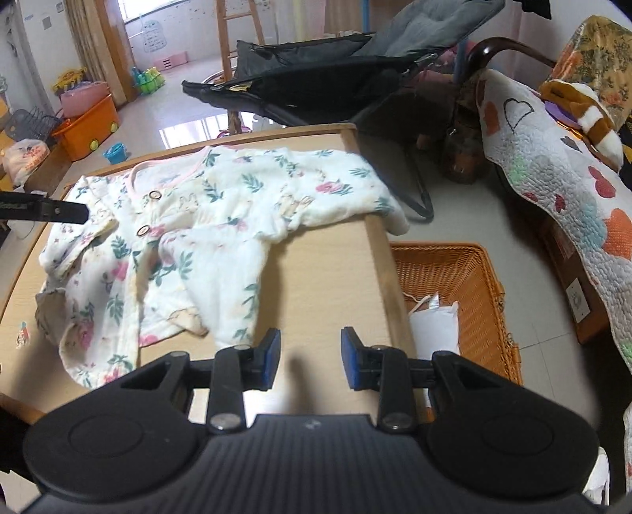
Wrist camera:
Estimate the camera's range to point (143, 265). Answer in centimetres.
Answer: I'd say 23 cm.
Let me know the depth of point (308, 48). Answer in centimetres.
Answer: 84 cm, roughly.
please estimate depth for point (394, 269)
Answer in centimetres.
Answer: About 22 cm from the camera.
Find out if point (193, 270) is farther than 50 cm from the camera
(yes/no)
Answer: No
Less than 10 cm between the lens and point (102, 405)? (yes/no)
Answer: Yes
